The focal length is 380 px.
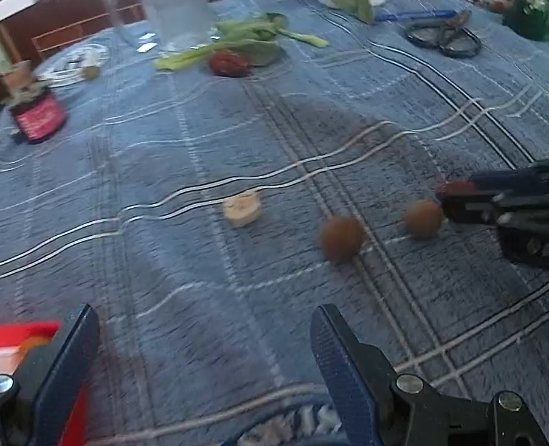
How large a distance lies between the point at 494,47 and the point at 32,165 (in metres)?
0.535

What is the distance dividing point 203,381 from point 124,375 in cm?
4.4

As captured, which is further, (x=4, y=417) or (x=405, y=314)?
(x=405, y=314)

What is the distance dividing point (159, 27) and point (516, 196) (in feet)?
1.335

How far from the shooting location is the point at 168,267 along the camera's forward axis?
0.212 m

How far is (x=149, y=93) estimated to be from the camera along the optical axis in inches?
14.53

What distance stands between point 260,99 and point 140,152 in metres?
0.111

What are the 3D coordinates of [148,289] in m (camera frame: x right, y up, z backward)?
(-0.071, -0.039, -0.204)

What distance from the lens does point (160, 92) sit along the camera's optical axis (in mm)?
368

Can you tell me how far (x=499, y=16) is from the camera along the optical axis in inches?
16.54

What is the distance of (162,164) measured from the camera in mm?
272

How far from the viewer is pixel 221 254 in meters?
0.219

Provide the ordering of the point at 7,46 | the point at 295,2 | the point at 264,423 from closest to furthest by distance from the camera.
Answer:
the point at 264,423 < the point at 295,2 < the point at 7,46

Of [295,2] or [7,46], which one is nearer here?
[295,2]

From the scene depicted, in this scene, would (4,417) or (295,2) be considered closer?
(4,417)

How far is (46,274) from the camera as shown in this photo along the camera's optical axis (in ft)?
0.728

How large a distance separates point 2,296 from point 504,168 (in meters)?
0.374

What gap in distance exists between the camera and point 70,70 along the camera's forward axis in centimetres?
45.1

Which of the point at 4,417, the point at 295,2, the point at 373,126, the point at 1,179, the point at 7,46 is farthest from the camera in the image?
the point at 7,46

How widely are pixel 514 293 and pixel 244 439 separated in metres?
0.157

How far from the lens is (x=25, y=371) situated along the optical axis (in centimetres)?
7.0

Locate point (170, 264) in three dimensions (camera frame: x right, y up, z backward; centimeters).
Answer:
(-6.1, -2.5, -21.4)

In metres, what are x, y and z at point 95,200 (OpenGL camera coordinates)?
(-0.138, 0.017, -0.266)
